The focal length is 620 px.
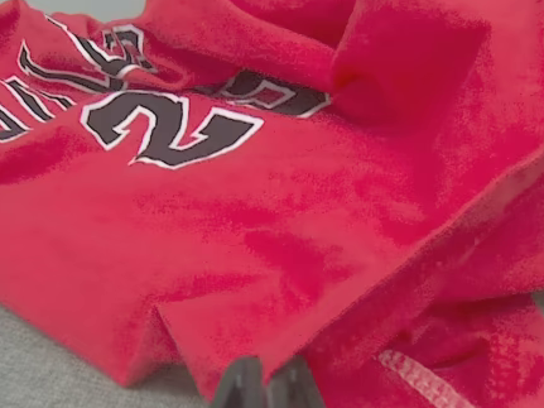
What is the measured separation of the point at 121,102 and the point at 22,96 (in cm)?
4.7

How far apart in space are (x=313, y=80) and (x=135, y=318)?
0.118 meters

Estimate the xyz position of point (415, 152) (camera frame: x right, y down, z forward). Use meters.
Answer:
(0.041, -0.014, 0.188)

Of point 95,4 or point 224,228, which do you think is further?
point 95,4

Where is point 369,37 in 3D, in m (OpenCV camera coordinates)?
(0.028, -0.048, 0.196)

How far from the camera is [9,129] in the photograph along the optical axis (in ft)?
0.816

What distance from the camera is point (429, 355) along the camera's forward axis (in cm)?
13.6

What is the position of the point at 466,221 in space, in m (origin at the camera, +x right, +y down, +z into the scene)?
(0.040, 0.004, 0.133)

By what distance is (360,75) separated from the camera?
0.677 ft

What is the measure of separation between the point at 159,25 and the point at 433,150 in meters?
0.126

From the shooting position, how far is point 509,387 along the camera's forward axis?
0.125m

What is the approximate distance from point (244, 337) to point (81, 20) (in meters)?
0.223

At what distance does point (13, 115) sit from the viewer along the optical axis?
258mm

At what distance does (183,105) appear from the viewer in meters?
0.250

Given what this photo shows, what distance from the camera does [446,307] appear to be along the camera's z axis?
144 millimetres

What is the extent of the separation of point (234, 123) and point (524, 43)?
0.339 feet

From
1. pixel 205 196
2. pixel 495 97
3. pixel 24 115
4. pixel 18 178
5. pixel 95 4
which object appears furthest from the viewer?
pixel 95 4

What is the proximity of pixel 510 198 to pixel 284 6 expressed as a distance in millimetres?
129

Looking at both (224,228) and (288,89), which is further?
(288,89)

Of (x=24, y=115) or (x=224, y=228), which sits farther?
(x=24, y=115)

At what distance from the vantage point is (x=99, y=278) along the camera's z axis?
164mm

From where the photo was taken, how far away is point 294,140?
21.4 centimetres

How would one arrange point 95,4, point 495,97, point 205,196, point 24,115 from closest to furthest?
point 495,97, point 205,196, point 24,115, point 95,4
